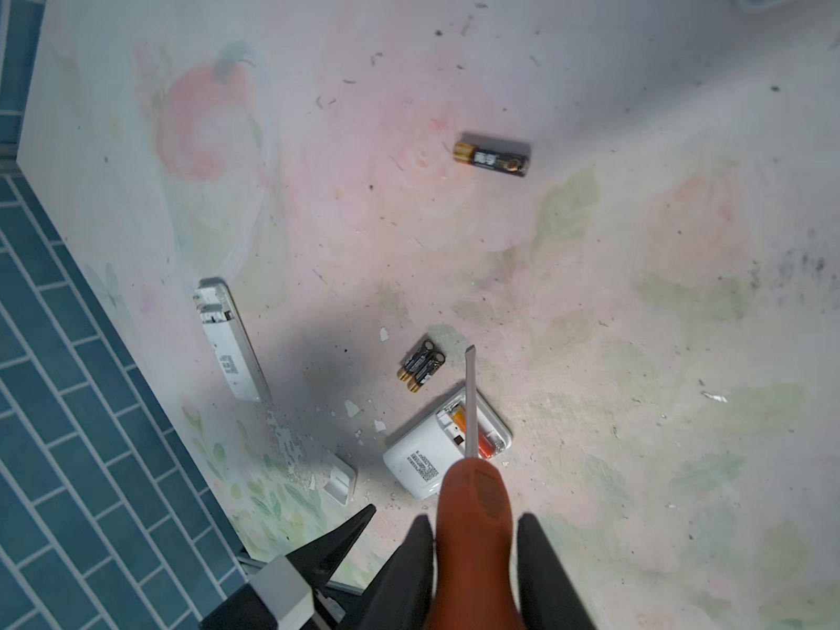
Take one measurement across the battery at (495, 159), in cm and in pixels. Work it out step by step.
Actual size ≈ 4.4 cm
Edge pixels: (453, 149), (527, 167)
Size in the image = √((527 - 453)² + (167 - 149)²) = 76 px
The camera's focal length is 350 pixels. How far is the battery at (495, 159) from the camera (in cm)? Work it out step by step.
Depth = focal length × actual size / size in the image = 350 × 4.4 / 76 = 20.3 cm
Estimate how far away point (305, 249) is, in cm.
30.3
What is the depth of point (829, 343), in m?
0.162
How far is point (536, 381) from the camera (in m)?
0.242
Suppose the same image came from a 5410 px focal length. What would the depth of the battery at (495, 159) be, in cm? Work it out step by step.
Depth = focal length × actual size / size in the image = 5410 × 4.4 / 76 = 313.2 cm
